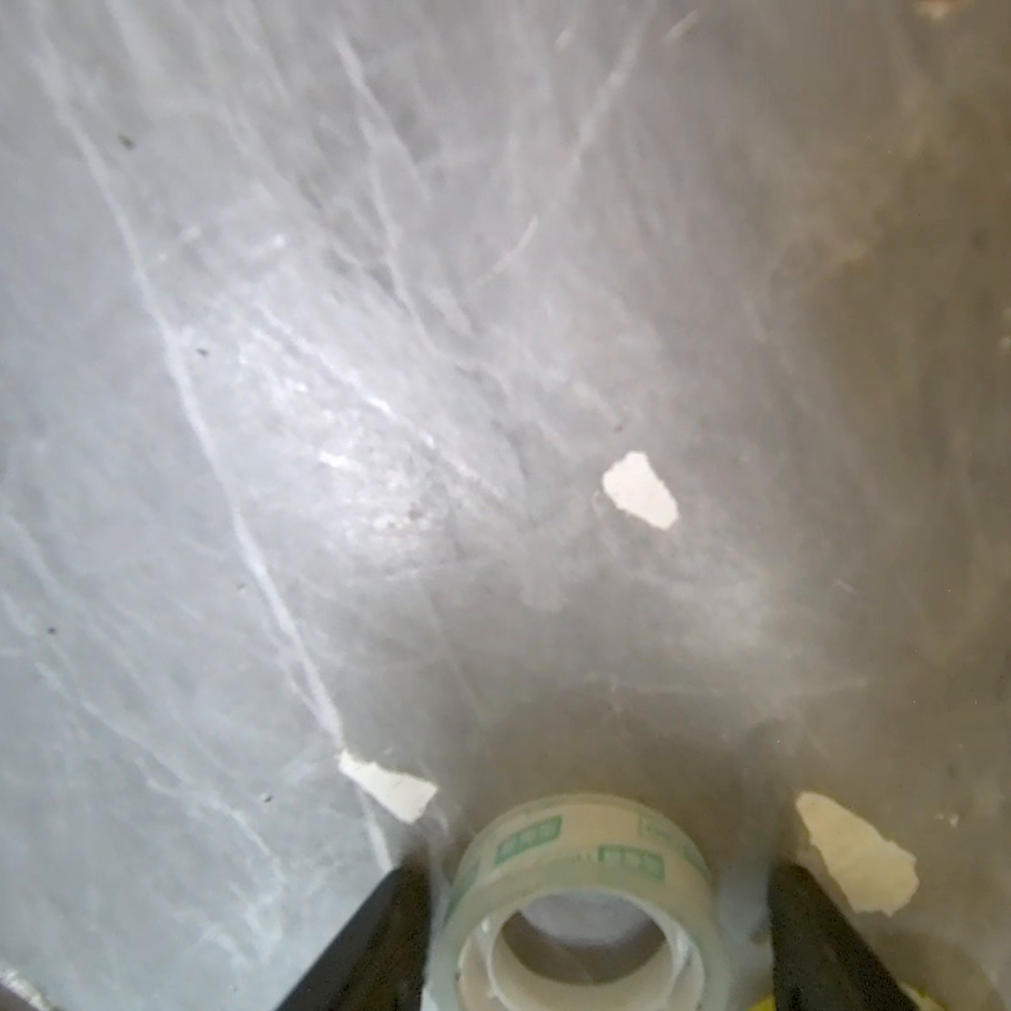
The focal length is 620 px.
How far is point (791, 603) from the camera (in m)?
0.077
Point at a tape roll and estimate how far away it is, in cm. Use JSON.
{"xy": [583, 848], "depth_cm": 8.2}
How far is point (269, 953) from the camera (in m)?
0.096
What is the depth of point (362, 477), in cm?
7.3
